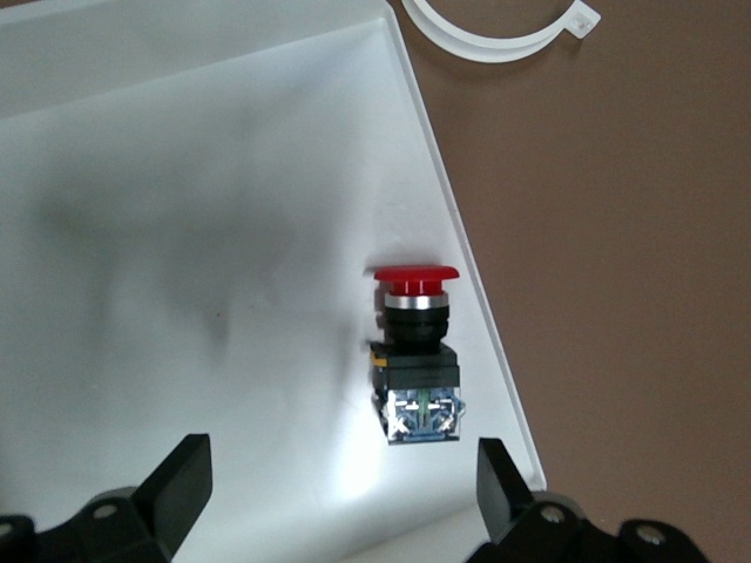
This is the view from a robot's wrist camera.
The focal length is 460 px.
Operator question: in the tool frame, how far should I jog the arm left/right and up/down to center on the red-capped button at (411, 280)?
2.5 centimeters right, then 5.7 centimeters up
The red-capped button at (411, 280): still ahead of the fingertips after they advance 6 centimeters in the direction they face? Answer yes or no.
no
